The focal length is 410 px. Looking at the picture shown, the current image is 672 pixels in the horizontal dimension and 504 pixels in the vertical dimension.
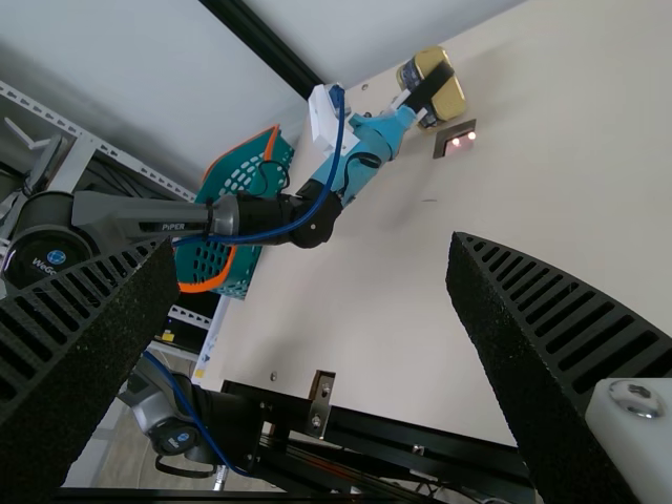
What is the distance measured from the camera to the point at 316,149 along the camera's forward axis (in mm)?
837

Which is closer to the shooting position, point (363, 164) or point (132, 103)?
point (363, 164)

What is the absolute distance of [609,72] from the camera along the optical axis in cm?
45.4

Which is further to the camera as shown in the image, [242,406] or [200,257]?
[200,257]

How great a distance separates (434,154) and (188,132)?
0.902m

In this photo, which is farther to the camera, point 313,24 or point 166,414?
point 313,24

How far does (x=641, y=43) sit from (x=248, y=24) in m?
0.611

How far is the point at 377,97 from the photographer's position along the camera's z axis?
2.504ft

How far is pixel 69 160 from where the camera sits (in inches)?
44.98

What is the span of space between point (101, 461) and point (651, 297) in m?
2.962

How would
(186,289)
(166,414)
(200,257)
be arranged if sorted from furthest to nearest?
(200,257) → (186,289) → (166,414)

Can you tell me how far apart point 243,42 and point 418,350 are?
665 millimetres

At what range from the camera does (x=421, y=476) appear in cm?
43.4

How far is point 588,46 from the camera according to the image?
48.8 cm

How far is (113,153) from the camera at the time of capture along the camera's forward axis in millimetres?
1228

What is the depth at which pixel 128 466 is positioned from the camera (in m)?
2.268

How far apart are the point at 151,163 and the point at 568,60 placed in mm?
1366

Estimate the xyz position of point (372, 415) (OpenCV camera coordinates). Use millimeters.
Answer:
(41, 191, 479)

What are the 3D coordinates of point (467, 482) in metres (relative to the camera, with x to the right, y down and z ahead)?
(0.124, 0.220, 0.389)

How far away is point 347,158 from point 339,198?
1.94 inches

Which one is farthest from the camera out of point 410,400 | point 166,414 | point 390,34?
point 390,34

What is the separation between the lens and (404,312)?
20.10 inches

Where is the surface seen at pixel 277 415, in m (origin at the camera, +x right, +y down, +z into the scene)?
(-0.085, 0.235, 0.591)
